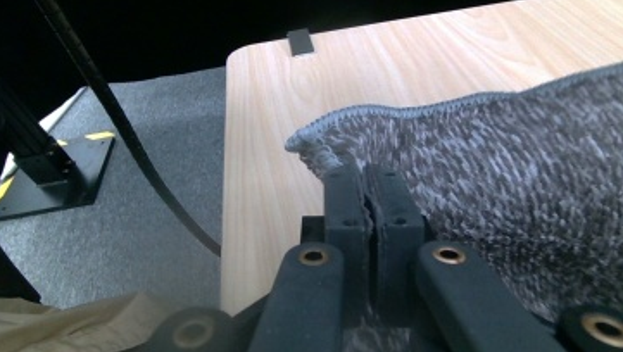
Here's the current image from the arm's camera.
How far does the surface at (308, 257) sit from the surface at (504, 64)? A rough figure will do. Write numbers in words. Thirty centimetres
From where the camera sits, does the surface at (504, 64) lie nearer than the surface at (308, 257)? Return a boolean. False
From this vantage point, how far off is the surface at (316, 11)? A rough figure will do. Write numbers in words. One hundred twenty centimetres
